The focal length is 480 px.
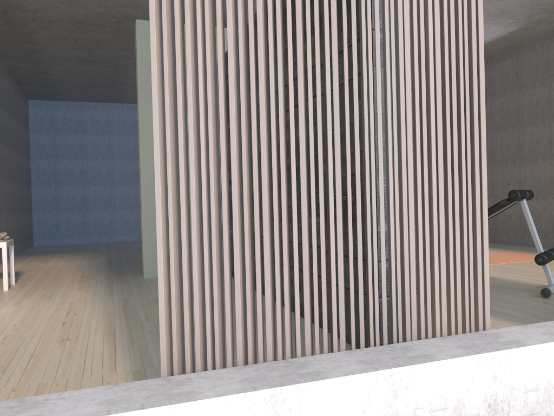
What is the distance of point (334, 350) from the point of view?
144 centimetres

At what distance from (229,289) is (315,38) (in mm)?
776

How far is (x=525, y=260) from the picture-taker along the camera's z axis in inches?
203

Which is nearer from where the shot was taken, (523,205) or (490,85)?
(523,205)

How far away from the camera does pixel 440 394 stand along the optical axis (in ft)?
4.34

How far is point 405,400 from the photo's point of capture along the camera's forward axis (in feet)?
4.22

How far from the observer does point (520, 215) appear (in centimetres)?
665

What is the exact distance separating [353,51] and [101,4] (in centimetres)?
426

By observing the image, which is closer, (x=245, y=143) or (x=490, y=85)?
(x=245, y=143)

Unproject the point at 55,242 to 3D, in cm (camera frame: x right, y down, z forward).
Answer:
(-426, 66, 922)

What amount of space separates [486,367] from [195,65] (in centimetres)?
119

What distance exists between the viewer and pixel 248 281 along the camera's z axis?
4.44 ft

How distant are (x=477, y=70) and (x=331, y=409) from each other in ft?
3.96

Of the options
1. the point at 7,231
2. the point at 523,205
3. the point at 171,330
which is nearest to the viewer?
the point at 171,330

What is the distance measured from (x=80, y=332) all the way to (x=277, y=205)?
74.5 inches

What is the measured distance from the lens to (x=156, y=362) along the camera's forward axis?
2.17 meters

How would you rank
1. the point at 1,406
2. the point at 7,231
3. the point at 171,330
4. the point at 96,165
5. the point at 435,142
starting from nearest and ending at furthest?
the point at 1,406 < the point at 171,330 < the point at 435,142 < the point at 7,231 < the point at 96,165

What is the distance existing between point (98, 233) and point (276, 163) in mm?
8836

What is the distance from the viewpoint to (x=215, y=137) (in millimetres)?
1347

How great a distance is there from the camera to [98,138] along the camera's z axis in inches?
373

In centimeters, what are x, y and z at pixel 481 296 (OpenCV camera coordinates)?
(69, 30, 162)

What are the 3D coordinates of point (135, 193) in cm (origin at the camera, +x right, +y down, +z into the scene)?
(-286, -30, 970)

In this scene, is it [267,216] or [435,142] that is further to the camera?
[435,142]
